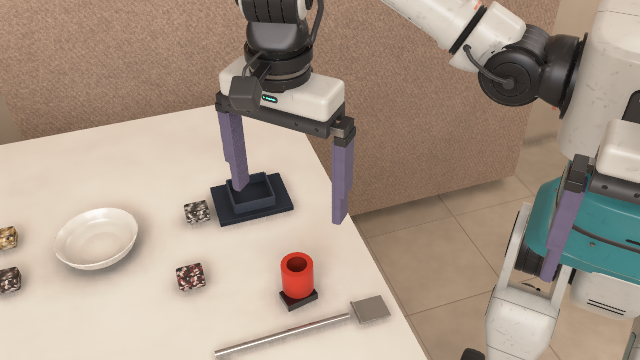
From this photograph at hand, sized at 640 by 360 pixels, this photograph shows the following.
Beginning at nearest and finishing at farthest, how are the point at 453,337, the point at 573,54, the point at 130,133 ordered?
the point at 573,54 → the point at 130,133 → the point at 453,337

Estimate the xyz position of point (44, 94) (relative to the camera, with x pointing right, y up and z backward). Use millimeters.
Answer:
(-687, 213, -1420)

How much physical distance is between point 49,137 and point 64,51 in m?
0.38

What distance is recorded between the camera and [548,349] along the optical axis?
1.69 m

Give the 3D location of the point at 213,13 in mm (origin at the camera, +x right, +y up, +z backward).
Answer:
(-268, 418, -1431)

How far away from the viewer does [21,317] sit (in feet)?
2.53

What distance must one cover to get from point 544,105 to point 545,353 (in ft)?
3.59

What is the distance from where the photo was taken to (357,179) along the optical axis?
1955mm

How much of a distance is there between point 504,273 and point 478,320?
28.80 inches

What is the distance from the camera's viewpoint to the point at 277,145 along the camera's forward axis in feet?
3.47

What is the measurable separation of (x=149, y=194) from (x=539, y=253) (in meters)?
0.69

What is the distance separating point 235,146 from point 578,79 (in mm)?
428

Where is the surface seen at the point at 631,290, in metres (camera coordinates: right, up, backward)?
(0.525, -0.186, -0.960)

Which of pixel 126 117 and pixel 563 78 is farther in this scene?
pixel 126 117

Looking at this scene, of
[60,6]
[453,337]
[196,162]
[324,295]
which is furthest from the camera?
[453,337]

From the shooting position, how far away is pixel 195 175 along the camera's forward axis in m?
0.99

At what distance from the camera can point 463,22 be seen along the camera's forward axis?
753 mm

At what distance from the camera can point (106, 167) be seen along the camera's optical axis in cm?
101.5

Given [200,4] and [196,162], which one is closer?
[196,162]

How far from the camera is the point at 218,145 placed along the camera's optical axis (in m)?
1.06

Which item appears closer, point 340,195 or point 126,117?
point 340,195

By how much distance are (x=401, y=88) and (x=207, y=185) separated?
3.151 feet

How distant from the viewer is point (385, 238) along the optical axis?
2.04 metres
